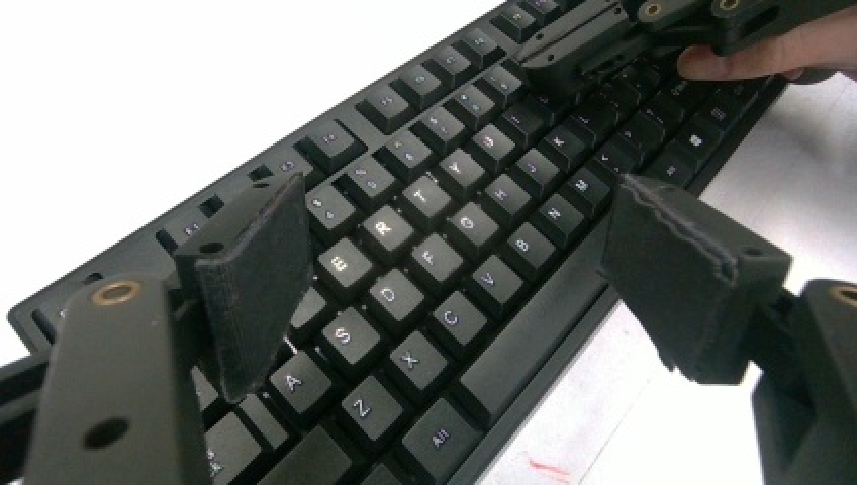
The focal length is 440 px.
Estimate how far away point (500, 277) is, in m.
0.15
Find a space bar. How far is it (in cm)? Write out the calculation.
Location: (496, 378)
Opposite edges: (523, 308), (560, 339)
Size in pixels = √((560 - 523)² + (339 - 308)²) = 48 px
Physical size ≈ 1.6 cm
Distance from the camera = focal length · physical size / size in pixels = 440 · 1.6 / 48 = 14.7 cm
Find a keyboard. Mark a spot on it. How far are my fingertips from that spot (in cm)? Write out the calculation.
Where the fingertips would meet: pixel (448, 223), depth ≈ 10.8 cm
Keyboard: pixel (459, 168), depth ≈ 16.4 cm
Ahead = object depth - fingertip depth = 16.4 - 10.8 = 5.6 cm
Right of the fingertips ≈ 0.7 cm
Down from the fingertips ≈ -2.3 cm
Straight-line distance = √(ahead² + right² + down²) = √(5.6² + 0.7² + (-2.3)²) = 6.1 cm
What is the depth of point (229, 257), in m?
0.07
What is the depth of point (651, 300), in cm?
9.1
